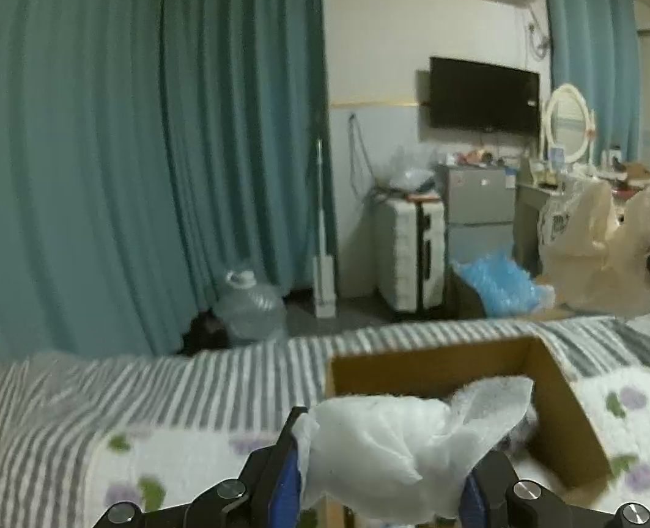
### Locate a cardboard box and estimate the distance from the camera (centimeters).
(564,402), 27.3 centimeters

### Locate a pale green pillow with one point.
not found

